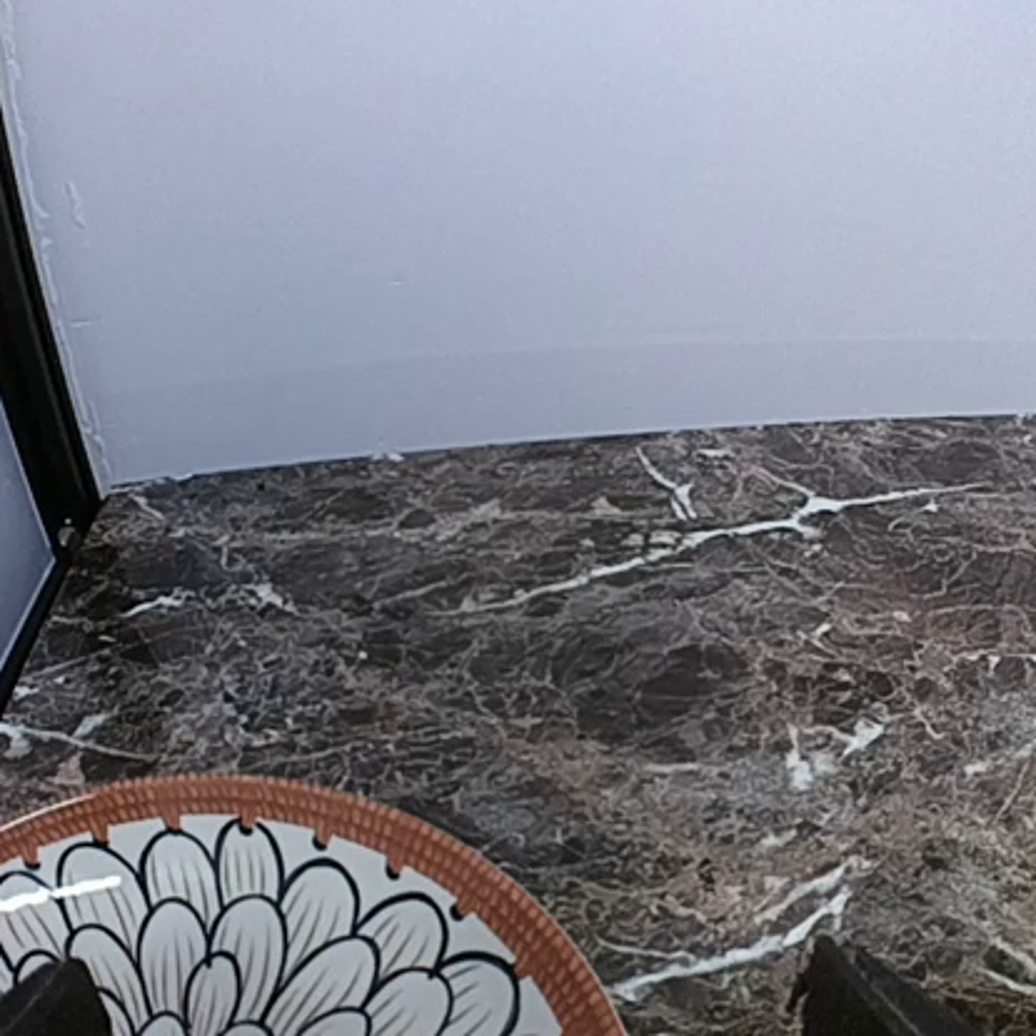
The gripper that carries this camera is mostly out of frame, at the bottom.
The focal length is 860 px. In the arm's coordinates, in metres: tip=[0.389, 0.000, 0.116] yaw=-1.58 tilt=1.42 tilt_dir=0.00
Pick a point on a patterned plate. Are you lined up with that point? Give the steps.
Patterned plate: at (330, 982)
Going straight down, the gripper lands: below the picture
Error right in the picture ~ -0.036 m
Error up in the picture ~ 0.058 m
Picture right, in the arm's axes = (cos(yaw), sin(yaw)) = (cos(-1.58), sin(-1.58)) = (-0.009, -1.000)
Picture up, in the arm's axes = (-sin(yaw), cos(yaw)) = (1.000, -0.009)
Move = error right * picture right + error up * picture up = -0.036 * (-0.009, -1.000) + 0.058 * (1.000, -0.009) = (0.058, 0.035) m
New position = tip + move = (0.389, 0.000) + (0.058, 0.035) = (0.447, 0.035) m
Length of the move = sqrt(0.058**2 + 0.035**2) = 0.068 m
Lined up (within 0.02 m)? 0.068 >= 0.02, so no
